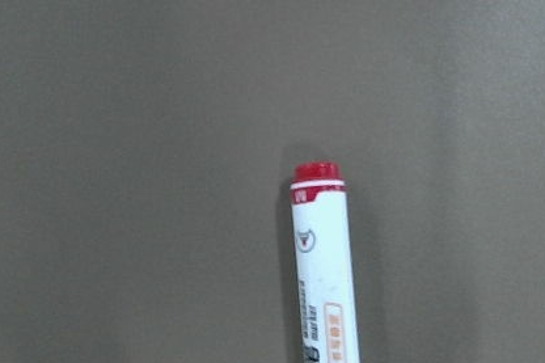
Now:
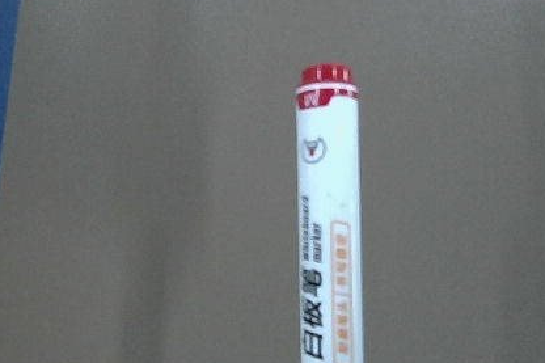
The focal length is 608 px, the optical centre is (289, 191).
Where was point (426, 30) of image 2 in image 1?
out of view
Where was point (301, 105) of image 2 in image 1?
moved
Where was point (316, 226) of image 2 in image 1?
moved
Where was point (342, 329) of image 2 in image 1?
moved
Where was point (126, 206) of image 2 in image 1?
out of view
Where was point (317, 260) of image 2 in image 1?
moved
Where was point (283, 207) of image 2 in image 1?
out of view
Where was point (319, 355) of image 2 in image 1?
moved
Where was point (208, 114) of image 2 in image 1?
out of view
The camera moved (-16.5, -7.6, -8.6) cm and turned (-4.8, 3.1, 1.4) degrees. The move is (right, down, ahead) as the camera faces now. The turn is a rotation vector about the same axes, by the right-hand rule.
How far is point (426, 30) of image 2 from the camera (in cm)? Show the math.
Match in image 1: out of view, so can't triangulate
Depth by eye ≈ 26.5 cm
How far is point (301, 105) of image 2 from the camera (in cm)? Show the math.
Match in image 1: it moved, so can't triangulate
Depth by eye ≈ 13.6 cm
